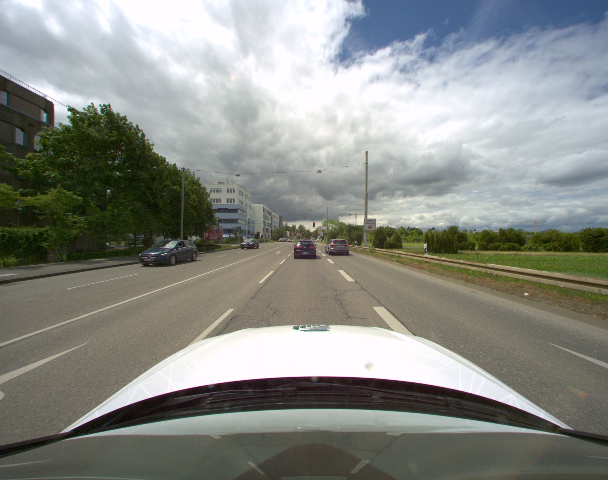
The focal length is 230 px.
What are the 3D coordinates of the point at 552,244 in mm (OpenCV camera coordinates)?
(51998, 1197, 48450)

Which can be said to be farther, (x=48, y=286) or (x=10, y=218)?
(x=10, y=218)

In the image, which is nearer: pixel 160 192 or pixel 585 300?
pixel 585 300

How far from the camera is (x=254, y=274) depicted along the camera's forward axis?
993 centimetres

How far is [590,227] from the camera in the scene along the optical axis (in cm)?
4964

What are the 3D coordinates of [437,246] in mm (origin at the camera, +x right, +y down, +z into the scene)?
(24444, 1549, 42990)

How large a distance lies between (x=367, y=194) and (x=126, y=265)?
69.6ft

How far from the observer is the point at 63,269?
11.2 m

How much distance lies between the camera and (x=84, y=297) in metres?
6.18

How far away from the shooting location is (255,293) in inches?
255

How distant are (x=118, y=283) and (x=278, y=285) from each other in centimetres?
608

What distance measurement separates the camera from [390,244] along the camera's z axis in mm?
49657

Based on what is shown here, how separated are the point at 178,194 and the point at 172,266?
1675 cm

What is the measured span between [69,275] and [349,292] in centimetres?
1277

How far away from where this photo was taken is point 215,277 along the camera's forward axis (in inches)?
363

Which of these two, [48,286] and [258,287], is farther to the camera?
[48,286]

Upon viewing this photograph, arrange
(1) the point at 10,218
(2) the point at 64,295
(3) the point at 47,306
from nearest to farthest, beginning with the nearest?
(3) the point at 47,306 → (2) the point at 64,295 → (1) the point at 10,218

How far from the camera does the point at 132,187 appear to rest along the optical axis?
18.9 m

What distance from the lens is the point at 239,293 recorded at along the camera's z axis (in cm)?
652

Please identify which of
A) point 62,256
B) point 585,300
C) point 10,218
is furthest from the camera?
point 10,218

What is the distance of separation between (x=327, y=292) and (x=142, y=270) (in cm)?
1072

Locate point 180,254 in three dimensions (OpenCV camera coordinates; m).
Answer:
(-8.32, 1.02, 14.76)

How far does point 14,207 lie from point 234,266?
11.5m
